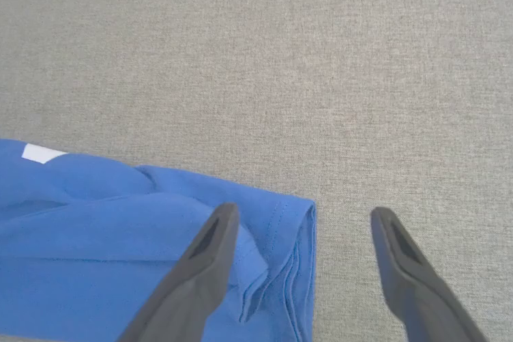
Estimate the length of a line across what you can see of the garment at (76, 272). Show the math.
True span: about 11.8 cm
Opposite edges: (68, 341), (92, 156)
Span in pixels = sqrt((92 - 68)^2 + (341 - 156)^2) = 187 px
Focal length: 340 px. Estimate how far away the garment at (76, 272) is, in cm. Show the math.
Distance from the camera = focal length * true span / span in pixels = 340 * 11.8 / 187 = 21.5 cm
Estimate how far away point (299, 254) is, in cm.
19.1
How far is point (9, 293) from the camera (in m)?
0.217
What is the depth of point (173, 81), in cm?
24.4
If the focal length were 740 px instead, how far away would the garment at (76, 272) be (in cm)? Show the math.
Distance from the camera = focal length * true span / span in pixels = 740 * 11.8 / 187 = 46.7 cm
